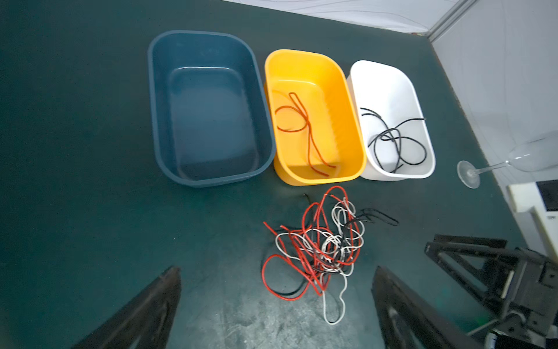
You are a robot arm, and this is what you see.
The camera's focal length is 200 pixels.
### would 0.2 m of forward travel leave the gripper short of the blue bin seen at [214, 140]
yes

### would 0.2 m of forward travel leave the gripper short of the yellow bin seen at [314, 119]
yes

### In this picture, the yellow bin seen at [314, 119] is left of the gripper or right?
right

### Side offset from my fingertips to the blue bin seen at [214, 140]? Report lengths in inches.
4.3 in left

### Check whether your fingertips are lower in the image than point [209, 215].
yes

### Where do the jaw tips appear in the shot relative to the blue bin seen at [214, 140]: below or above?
below

